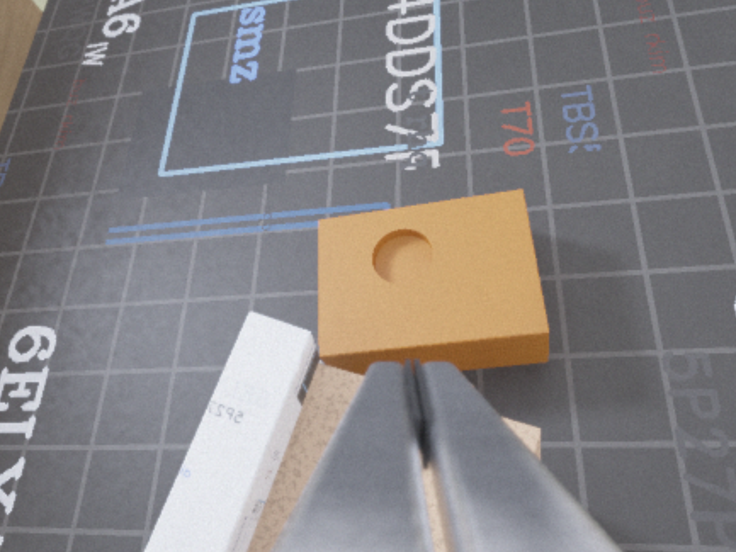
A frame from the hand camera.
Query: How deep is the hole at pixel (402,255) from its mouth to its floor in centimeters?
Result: 0.7 cm
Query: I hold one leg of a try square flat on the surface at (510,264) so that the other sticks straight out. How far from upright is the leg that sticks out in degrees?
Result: 0°
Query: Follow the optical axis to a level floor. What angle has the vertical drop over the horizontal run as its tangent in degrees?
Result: 62°
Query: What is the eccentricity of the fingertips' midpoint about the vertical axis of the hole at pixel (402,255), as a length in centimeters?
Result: 10.4 cm
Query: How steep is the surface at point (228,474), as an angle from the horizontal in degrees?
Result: 12°
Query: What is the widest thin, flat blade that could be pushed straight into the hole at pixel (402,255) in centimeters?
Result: 2.7 cm
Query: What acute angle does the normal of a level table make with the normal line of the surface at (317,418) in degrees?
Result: 0°
